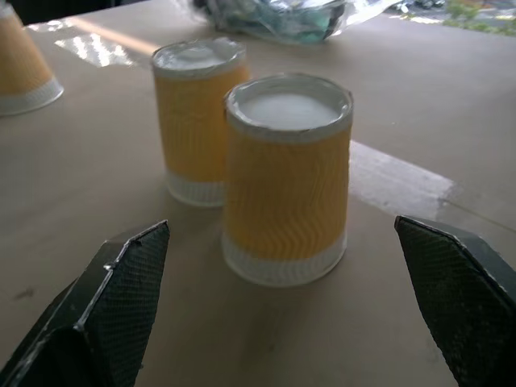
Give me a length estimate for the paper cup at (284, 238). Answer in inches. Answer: 4.2 in or so.
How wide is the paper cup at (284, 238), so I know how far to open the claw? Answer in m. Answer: Close to 0.058 m.
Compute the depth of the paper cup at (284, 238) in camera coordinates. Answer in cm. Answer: Roughly 15.3 cm from the viewpoint.
